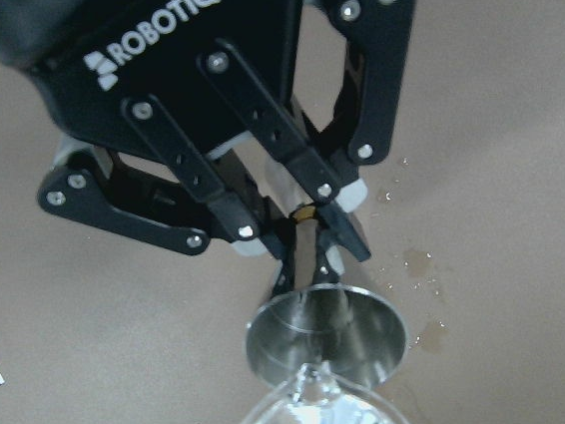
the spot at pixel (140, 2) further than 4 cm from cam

Yep.

